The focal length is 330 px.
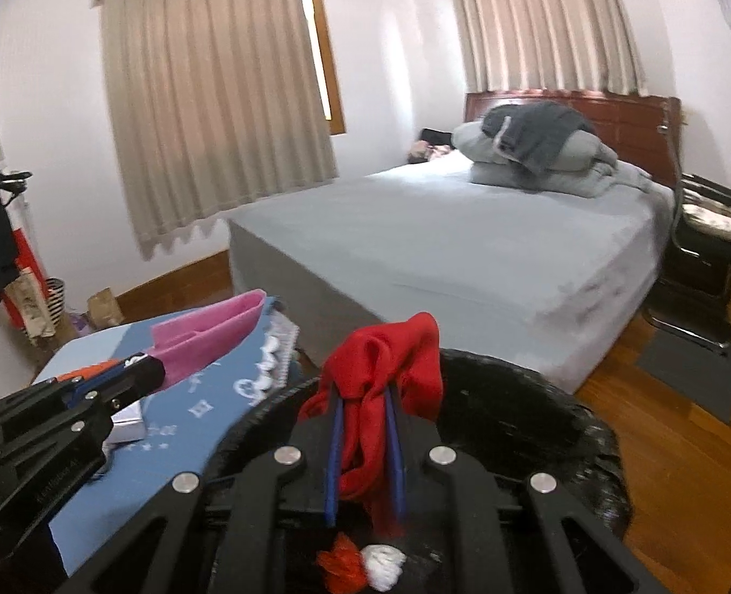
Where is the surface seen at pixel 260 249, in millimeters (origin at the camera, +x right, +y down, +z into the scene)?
(-417, -191, 1260)

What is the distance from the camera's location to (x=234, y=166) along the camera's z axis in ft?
6.553

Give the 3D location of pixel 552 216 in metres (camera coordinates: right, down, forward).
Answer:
(0.574, -0.253, 0.879)

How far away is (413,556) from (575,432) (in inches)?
8.76

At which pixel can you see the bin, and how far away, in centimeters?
(550, 417), 24.5 centimeters

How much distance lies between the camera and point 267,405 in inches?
11.89

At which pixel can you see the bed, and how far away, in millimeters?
(443, 240), 797 millimeters

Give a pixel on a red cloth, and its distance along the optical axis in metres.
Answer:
[390,369], 0.116 metres

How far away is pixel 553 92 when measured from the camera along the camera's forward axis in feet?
5.532

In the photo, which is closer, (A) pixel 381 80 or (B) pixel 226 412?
(B) pixel 226 412

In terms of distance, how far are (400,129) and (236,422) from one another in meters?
2.960

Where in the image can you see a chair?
(712, 240)

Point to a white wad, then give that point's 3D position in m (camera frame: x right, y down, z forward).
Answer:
[384,568], at (0.021, 0.294, 0.269)

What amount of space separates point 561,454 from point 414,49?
3.368m

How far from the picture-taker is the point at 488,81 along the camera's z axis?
2.082m

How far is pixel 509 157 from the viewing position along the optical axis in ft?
3.941

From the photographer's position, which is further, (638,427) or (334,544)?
(638,427)

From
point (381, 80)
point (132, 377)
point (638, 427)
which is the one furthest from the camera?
point (381, 80)

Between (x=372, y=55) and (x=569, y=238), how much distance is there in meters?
2.549

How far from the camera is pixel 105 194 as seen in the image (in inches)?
62.60

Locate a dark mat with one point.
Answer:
[690,369]

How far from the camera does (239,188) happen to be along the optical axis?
207.4 cm

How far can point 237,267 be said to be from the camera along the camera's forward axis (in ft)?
5.876
